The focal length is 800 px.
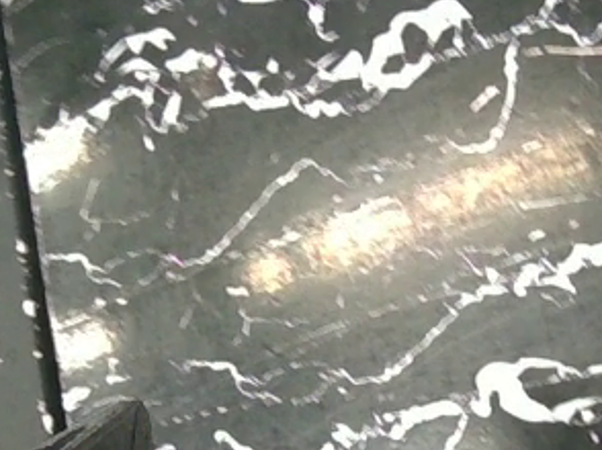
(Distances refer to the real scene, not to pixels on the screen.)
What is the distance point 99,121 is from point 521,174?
185 mm

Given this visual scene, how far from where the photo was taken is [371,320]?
0.278 m

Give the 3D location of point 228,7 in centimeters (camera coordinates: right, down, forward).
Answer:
(-2.8, -8.6, 33.7)

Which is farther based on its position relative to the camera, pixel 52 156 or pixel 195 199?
pixel 52 156

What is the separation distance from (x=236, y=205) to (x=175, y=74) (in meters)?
0.066

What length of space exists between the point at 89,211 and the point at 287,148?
0.096 meters

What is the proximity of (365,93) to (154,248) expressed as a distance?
0.105 meters

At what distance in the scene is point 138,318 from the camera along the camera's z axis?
0.326 meters

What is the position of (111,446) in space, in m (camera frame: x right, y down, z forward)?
(-0.030, 0.036, 0.129)

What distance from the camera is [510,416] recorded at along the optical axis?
24.8 centimetres

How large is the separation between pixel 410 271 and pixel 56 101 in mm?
186

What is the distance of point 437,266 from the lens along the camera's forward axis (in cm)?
27.1

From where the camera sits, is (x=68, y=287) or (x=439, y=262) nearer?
(x=439, y=262)

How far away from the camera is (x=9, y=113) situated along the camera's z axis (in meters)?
0.383

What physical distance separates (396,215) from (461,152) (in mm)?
31

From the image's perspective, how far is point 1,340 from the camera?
0.356 metres

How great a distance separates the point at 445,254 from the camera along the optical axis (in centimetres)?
27.0

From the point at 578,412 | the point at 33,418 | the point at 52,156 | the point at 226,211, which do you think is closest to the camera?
the point at 578,412

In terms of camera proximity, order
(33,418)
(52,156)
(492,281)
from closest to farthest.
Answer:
(492,281)
(33,418)
(52,156)

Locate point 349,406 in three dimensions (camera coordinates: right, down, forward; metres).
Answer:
(0.017, 0.063, 0.275)

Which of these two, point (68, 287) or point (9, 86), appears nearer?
point (68, 287)

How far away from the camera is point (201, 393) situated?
305 millimetres

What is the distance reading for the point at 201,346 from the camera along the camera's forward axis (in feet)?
1.015
